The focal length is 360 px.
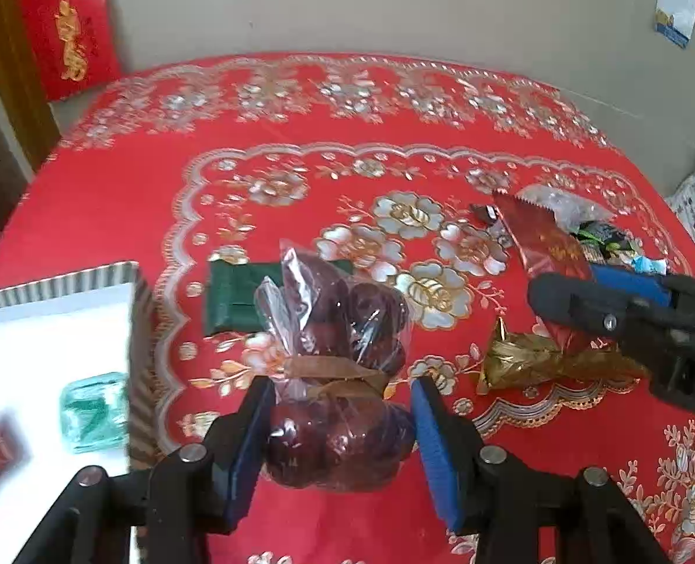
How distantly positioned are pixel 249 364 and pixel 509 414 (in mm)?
158

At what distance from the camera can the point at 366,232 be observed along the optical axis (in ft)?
0.866

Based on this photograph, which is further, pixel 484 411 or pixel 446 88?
pixel 446 88

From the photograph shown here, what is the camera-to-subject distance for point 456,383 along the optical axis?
0.202 metres

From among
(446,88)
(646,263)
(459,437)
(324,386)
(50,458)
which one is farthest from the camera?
(446,88)

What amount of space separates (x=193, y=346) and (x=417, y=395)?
14.5cm

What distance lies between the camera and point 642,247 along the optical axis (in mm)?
304

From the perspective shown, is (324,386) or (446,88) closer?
(324,386)

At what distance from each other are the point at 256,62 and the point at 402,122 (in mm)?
265

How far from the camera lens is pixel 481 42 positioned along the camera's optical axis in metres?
0.514

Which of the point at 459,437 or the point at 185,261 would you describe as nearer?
the point at 459,437

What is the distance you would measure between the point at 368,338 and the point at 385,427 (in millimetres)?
29

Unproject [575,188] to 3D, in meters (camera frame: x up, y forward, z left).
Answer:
(0.111, 0.347, -0.264)

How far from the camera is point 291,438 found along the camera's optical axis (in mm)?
90

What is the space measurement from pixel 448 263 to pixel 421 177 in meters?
0.100

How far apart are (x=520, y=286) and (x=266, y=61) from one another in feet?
1.545

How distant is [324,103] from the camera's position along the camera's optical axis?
1.251 feet

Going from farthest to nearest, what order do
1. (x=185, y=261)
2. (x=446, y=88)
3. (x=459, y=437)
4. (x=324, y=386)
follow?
(x=446, y=88), (x=185, y=261), (x=324, y=386), (x=459, y=437)

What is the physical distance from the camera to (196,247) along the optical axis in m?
0.241

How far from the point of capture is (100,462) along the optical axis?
5.70 inches

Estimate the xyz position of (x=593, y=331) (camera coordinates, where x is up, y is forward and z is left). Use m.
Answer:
(-0.017, 0.109, -0.091)

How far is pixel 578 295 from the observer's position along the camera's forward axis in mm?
113

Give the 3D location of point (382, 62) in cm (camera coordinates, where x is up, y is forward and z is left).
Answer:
(34.9, 49.2, -5.7)
